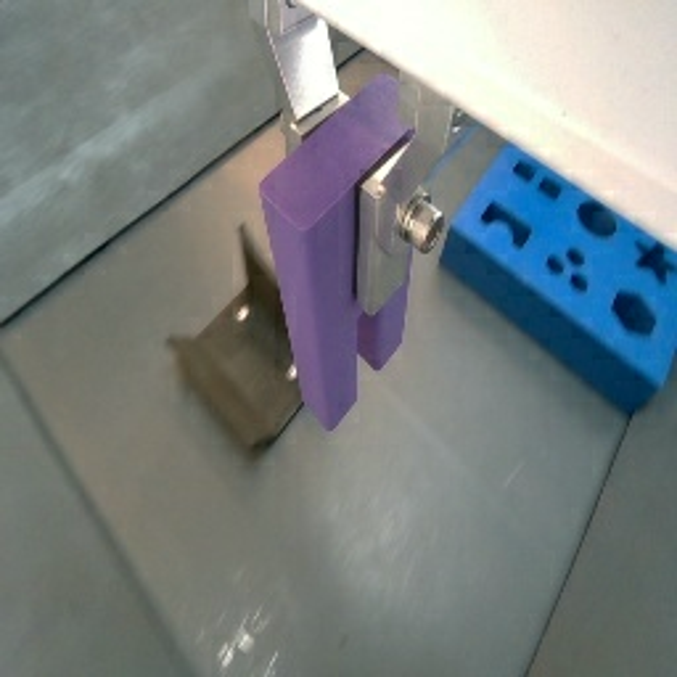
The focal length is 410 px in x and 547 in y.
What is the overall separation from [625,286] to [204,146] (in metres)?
0.503

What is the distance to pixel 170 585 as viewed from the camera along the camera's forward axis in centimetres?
33.8

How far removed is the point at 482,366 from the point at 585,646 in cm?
20.1

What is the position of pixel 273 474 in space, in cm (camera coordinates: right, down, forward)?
(-5.3, 9.4, 38.0)

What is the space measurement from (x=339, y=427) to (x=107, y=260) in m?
0.306

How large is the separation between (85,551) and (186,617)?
89mm

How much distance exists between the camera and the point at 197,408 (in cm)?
40.3

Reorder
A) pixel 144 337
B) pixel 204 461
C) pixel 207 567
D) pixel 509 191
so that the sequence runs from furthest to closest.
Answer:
pixel 509 191, pixel 144 337, pixel 204 461, pixel 207 567

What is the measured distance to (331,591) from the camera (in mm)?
342

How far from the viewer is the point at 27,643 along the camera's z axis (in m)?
0.265

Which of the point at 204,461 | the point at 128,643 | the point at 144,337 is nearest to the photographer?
the point at 128,643

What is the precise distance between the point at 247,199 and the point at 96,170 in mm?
171

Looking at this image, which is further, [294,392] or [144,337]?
[144,337]

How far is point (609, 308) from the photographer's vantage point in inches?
16.13

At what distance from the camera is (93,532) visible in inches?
13.31

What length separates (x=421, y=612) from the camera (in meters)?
0.338

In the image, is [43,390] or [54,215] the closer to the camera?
[43,390]

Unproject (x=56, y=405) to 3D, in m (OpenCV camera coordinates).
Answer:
(-0.266, 0.049, 0.398)

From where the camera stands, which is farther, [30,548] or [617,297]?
[617,297]

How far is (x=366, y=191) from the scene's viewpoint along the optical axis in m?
0.115

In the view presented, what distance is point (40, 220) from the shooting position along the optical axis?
0.442 metres

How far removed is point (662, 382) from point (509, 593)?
206 mm

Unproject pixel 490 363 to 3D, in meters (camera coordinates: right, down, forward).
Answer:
(0.169, 0.020, 0.437)
